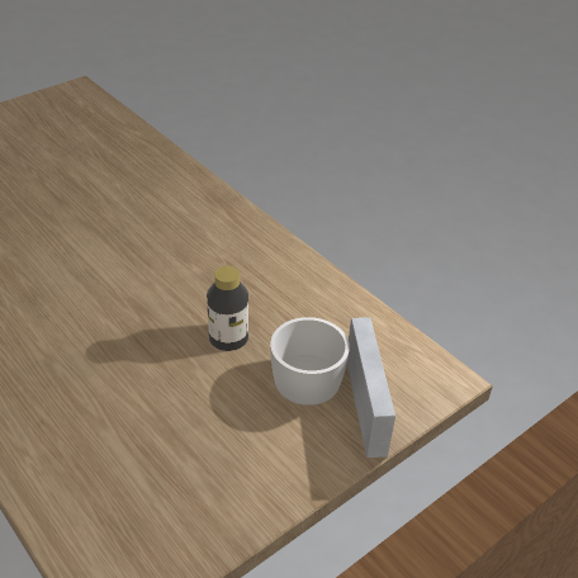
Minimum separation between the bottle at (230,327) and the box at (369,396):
12.7 centimetres
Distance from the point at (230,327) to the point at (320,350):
11.5 centimetres
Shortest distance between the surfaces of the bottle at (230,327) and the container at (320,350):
5.1 centimetres
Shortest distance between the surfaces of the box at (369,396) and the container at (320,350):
0.6 centimetres
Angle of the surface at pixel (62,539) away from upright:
90°
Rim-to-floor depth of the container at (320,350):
5.6 centimetres
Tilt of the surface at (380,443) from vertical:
0°
